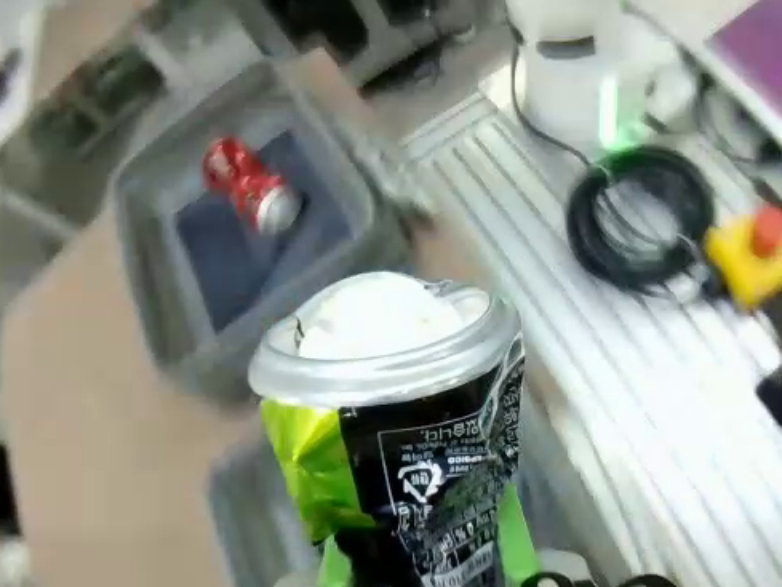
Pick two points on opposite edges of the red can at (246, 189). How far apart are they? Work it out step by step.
Actual size ≈ 4.7 cm
Edges: (233, 205), (265, 168)
Size in pixels = √((265 - 233)² + (205 - 168)²) = 49 px
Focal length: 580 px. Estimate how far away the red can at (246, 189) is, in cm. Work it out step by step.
Distance = focal length × actual size / size in pixels = 580 × 4.7 / 49 = 55.6 cm
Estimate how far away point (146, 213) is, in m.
0.577
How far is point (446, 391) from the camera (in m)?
0.108
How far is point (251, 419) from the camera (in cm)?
50.1
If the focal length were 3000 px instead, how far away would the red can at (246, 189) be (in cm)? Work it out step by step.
Distance = focal length × actual size / size in pixels = 3000 × 4.7 / 49 = 287.8 cm
